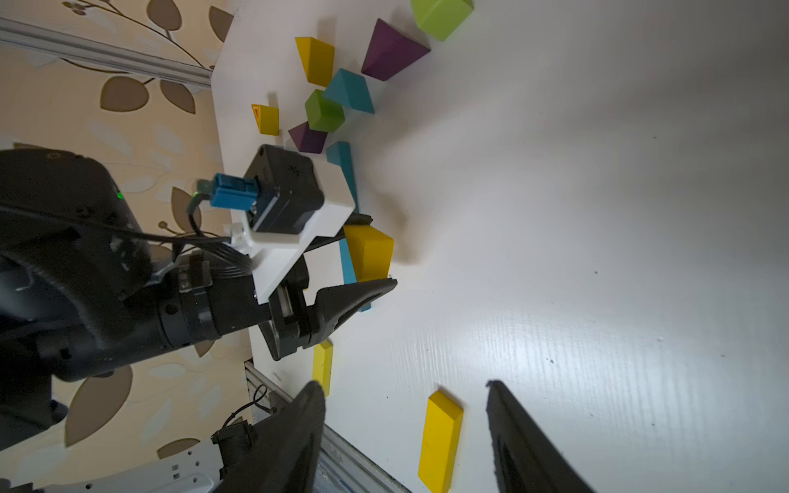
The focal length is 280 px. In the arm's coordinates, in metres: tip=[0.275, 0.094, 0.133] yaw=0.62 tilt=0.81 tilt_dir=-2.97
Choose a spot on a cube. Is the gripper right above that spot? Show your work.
Cube: pixel (324, 111)
Spot straight below the gripper: (534, 301)
Error right in the picture ≈ -0.213 m
Error up in the picture ≈ 0.149 m
Picture right, in the arm's axes = (cos(yaw), sin(yaw)) = (cos(0.62), sin(0.62)) = (0.814, 0.581)
Picture up, in the arm's axes = (-sin(yaw), cos(yaw)) = (-0.581, 0.814)
Move = error right · picture right + error up · picture up = -0.213 · (0.814, 0.581) + 0.149 · (-0.581, 0.814) = (-0.260, -0.002) m
Goal = tip + move = (0.275, 0.094) + (-0.260, -0.002) = (0.015, 0.092) m
Length of the move = √((-0.260)² + (-0.002)²) = 0.260 m
Lined up (within 0.02 m)? 0.260 ≥ 0.02, so no
